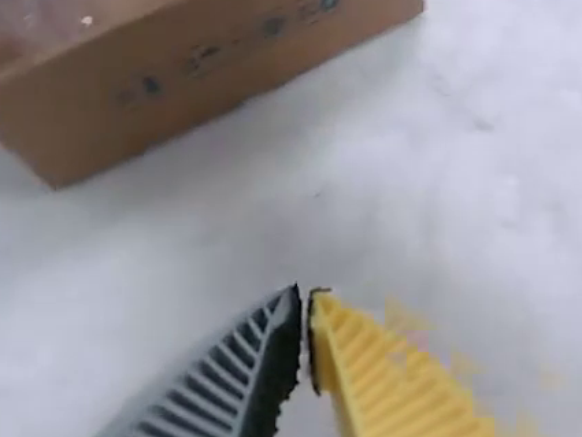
Seen from the camera, the cardboard box at [206, 62] lies at a depth of 20.6 cm.
In camera coordinates, point [341, 319] has a depth of 12.3 cm.
The range from the camera to point [444, 144] is 20.6 cm.
From where the picture was taken, point [13, 413] is about 19.0 cm away.
Relative to the camera, point [362, 228] sits at a depth of 19.7 cm.
Point [485, 171] lies at roughly 19.8 cm from the camera.
In camera coordinates, point [348, 11] has a depth of 21.0 cm.
Going straight from the cardboard box at [206, 62] to point [13, 413] covers 12.1 cm.
